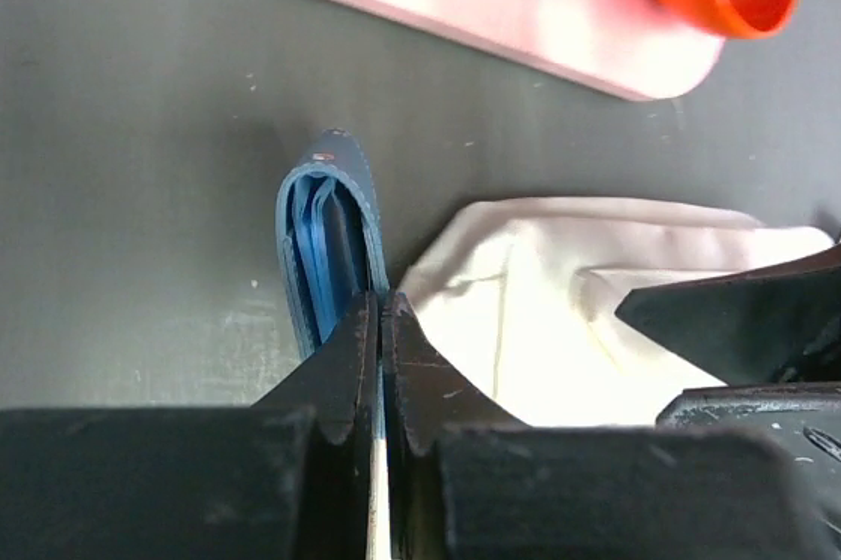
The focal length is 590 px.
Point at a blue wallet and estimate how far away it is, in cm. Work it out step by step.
Pixel: (328, 217)
Edge pixels: (279, 248), (379, 235)
Size in the image = √((379 − 279)² + (248 − 235)²) = 101 px
Real size ≈ 2.4 cm
Distance from the camera = focal length × real size / size in the image = 590 × 2.4 / 101 = 14.0 cm
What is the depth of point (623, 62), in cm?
34.8
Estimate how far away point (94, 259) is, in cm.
22.1
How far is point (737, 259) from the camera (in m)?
0.336
